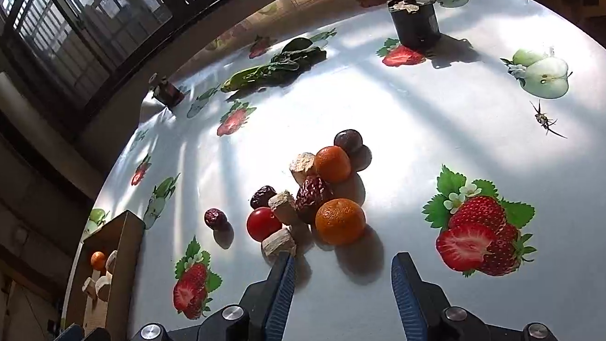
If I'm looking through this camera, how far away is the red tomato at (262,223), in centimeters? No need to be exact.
23
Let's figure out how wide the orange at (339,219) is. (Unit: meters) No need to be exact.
0.04
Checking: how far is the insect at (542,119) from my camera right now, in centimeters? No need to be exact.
20
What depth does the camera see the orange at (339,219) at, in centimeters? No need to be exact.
19
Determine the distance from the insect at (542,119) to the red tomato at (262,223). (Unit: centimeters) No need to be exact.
26
